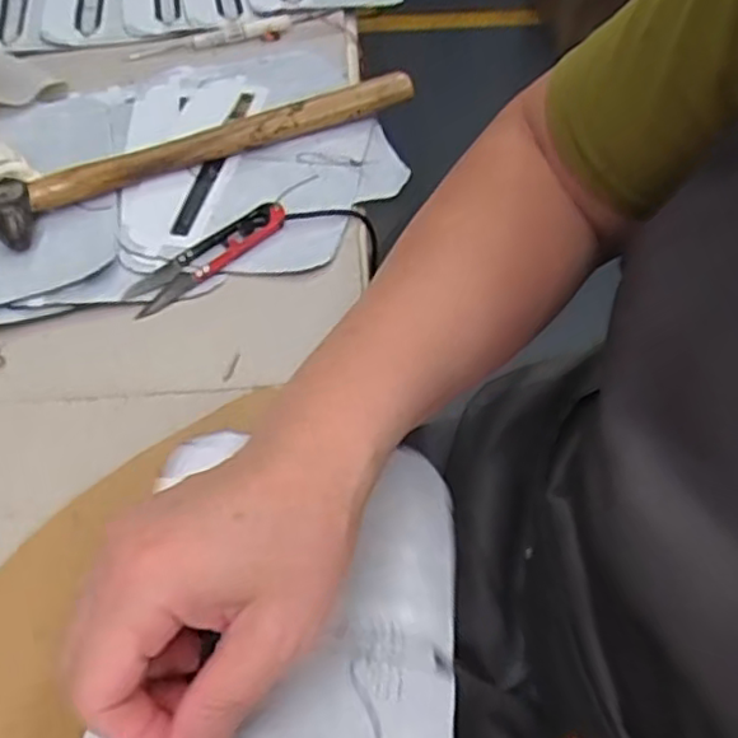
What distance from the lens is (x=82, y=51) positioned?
0.61 m

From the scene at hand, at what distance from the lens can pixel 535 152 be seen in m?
0.35

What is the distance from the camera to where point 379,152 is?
49.9 centimetres

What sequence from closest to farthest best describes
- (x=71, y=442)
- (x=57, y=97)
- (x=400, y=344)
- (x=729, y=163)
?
1. (x=729, y=163)
2. (x=400, y=344)
3. (x=71, y=442)
4. (x=57, y=97)

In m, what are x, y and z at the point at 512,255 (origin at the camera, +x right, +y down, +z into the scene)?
(0.064, -0.051, 0.340)

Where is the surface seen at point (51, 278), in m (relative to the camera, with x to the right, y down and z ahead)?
(-0.177, -0.051, 0.426)

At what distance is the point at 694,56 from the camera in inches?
10.97

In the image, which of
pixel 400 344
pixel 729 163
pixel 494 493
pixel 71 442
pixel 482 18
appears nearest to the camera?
pixel 729 163

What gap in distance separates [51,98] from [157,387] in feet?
0.96

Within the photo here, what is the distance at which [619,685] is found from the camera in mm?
362

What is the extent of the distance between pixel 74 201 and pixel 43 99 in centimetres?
13.4

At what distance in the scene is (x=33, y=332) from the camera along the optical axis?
41.1cm

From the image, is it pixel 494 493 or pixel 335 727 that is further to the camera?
pixel 494 493

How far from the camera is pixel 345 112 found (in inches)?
20.18

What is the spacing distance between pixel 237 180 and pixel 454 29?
1.98 metres

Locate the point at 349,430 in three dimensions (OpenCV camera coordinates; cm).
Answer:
(-0.7, 2.2, 27.4)

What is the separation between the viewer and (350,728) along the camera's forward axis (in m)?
0.27

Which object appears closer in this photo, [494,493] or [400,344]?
[400,344]

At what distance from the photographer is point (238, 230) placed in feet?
1.47

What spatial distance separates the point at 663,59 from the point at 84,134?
1.298 feet

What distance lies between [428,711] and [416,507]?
85mm

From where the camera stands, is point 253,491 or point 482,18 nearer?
point 253,491

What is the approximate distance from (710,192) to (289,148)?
0.974 ft
